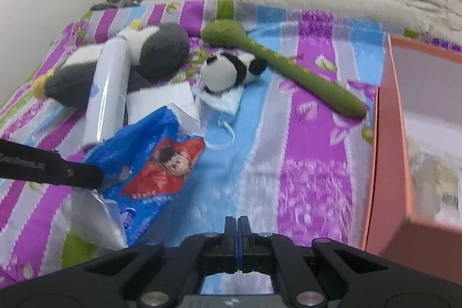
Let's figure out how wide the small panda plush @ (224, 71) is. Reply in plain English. The span of the small panda plush @ (224, 71) from edge to edge is 5.8 centimetres.
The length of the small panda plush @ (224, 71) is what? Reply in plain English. The maximum extent of the small panda plush @ (224, 71) is roughly 10.2 centimetres.
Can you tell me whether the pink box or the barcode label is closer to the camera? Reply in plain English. In the comparison between the pink box and the barcode label, the closer to the camera is the barcode label.
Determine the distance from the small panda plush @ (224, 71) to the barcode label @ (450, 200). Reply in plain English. Measured point to point, the small panda plush @ (224, 71) and the barcode label @ (450, 200) are 36.6 centimetres apart.
